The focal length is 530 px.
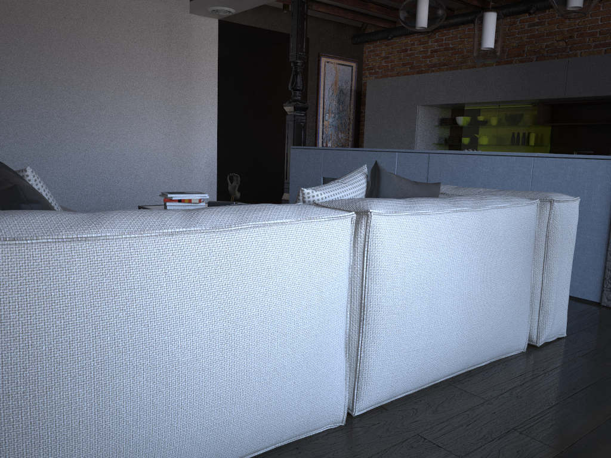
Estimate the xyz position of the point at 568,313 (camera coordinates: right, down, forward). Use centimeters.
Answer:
(141, 43, 283)

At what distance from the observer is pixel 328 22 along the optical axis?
787 centimetres

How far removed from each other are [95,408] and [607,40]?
631 centimetres

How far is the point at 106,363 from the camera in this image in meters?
1.07

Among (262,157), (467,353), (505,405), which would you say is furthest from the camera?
(262,157)

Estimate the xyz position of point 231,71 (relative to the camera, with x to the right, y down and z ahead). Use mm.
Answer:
(-1311, -2857, 9411)

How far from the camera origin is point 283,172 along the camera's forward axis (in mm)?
8422

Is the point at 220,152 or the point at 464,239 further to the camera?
the point at 220,152

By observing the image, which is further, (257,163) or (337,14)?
(257,163)

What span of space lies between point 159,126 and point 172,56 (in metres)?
0.86

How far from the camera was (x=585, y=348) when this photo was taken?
7.60ft

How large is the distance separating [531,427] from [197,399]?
41.4 inches

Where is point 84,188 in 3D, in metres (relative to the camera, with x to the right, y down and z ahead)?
(-2.52, -0.50, 6.03)

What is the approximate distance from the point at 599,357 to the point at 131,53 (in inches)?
225

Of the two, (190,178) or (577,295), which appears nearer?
(577,295)

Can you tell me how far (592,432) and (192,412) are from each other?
4.00ft

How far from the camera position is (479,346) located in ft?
6.46

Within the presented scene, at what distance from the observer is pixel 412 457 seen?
1445 millimetres

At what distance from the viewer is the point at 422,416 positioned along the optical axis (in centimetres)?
167

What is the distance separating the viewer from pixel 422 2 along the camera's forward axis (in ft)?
12.7

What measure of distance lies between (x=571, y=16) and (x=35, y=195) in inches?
127

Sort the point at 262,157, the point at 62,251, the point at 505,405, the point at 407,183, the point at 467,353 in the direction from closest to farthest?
the point at 62,251 → the point at 505,405 → the point at 467,353 → the point at 407,183 → the point at 262,157

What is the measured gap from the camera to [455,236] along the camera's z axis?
1.81m
